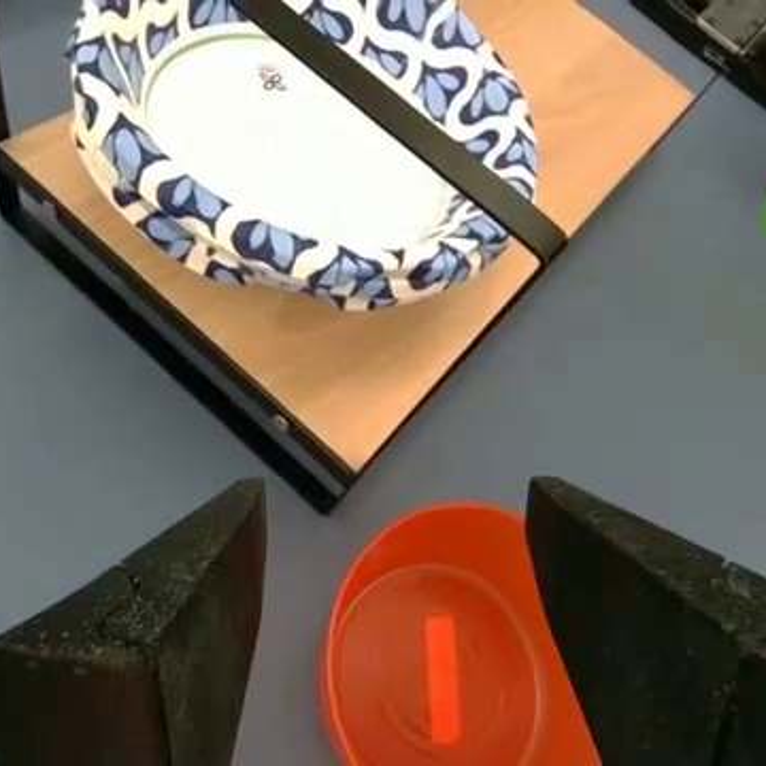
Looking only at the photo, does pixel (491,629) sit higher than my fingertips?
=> no
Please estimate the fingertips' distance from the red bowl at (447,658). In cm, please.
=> 20.2 cm
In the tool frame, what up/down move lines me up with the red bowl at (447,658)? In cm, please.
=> down by 14.7 cm
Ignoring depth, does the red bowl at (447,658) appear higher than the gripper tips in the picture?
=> no
